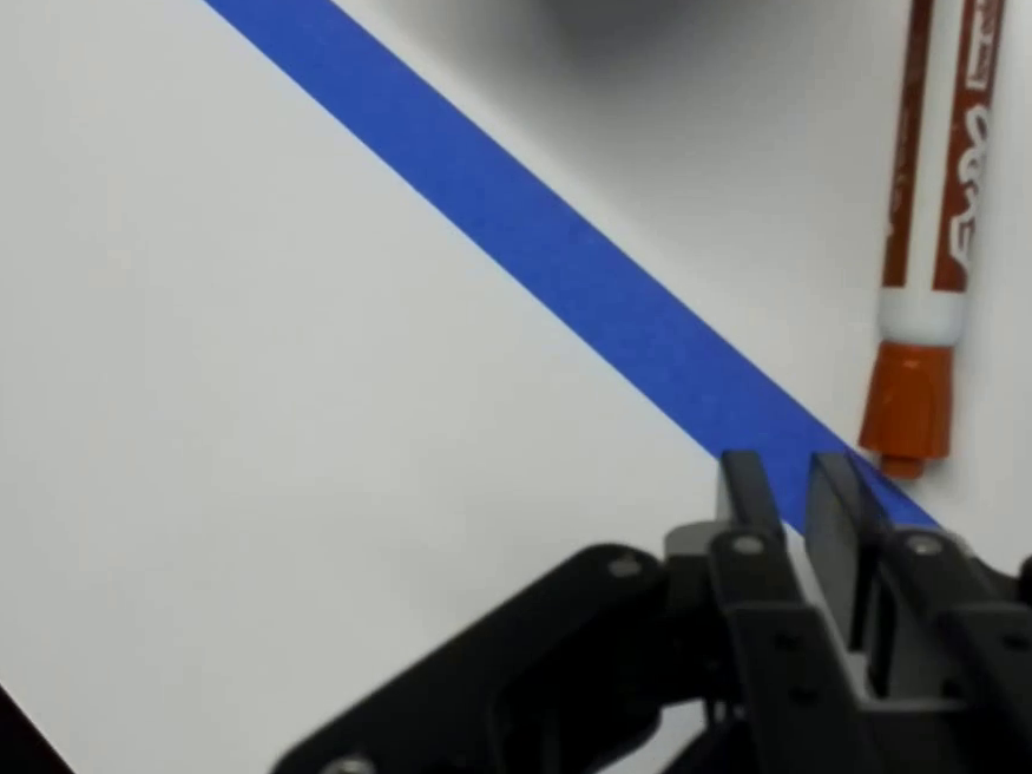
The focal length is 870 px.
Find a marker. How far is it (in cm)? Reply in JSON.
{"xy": [939, 60], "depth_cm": 17.6}
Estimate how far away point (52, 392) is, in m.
0.287
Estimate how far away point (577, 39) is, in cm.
21.1
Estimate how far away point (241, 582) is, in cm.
26.9
